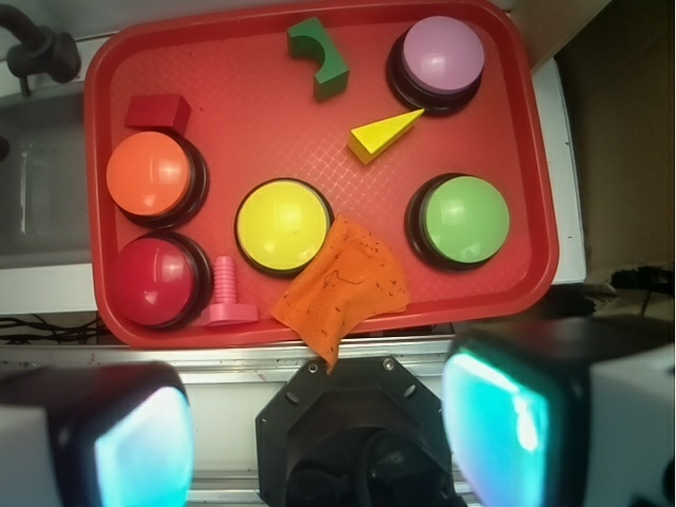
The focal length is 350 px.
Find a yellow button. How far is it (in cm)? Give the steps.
Position in the image: (280, 224)
Edges: (240, 205), (321, 246)
Size in the image = √((321 − 240)² + (246 − 205)²) = 91 px
Actual size ≈ 7.5 cm
Distance from the camera = focal length × actual size ÷ size in the image = 350 × 7.5 ÷ 91 = 28.8 cm
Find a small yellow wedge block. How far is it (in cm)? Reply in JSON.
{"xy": [385, 134], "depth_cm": 28.5}
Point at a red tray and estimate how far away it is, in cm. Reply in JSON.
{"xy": [254, 116], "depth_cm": 32.3}
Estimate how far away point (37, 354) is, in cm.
30.1
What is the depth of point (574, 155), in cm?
32.9
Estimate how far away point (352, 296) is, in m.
0.271
